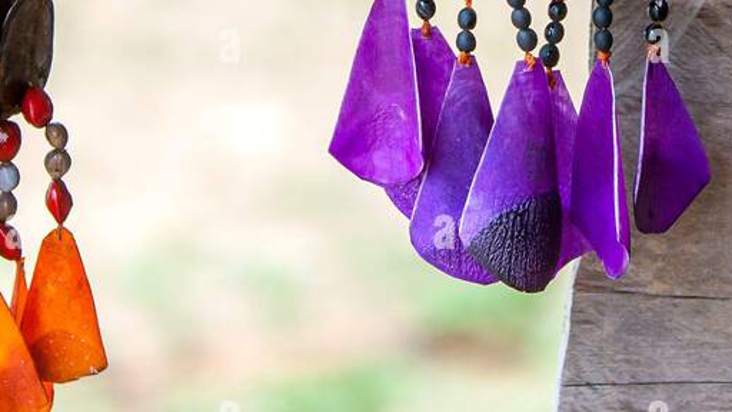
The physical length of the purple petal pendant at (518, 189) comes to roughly 6.0 centimetres.
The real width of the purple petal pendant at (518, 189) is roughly 2.3 centimetres.
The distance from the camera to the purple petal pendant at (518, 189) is 73.6 centimetres.
